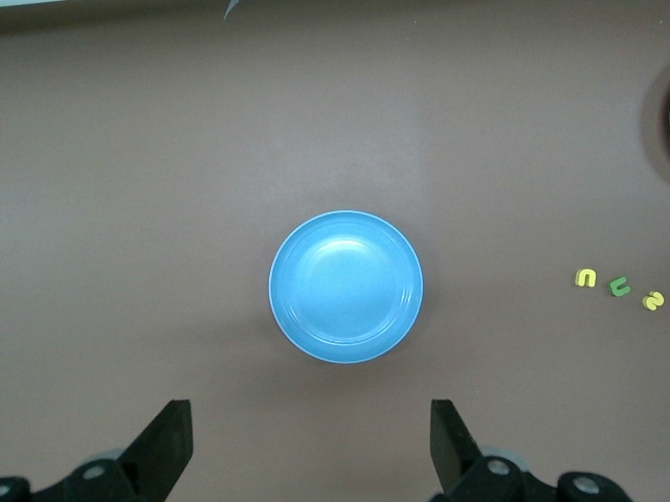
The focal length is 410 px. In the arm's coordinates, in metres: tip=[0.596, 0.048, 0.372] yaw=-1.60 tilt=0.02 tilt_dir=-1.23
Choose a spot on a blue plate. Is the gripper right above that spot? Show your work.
Blue plate: pixel (345, 274)
Where the gripper would land: (326, 279)
Error right in the image ≈ 0.025 m
Error up in the image ≈ 0.006 m
Image right, in the arm's axes = (cos(yaw), sin(yaw)) = (cos(-1.60), sin(-1.60)) = (-0.029, -1.000)
Image up, in the arm's axes = (-sin(yaw), cos(yaw)) = (1.000, -0.029)
Move = error right × image right + error up × image up = 0.025 × (-0.029, -1.000) + 0.006 × (1.000, -0.029) = (0.005, -0.025) m
Target = tip + move = (0.596, 0.048) + (0.005, -0.025) = (0.601, 0.023) m
Distance to move = √(0.005² + (-0.025)²) = 0.025 m
Lined up (within 0.02 m)? 0.025 ≥ 0.02, so no
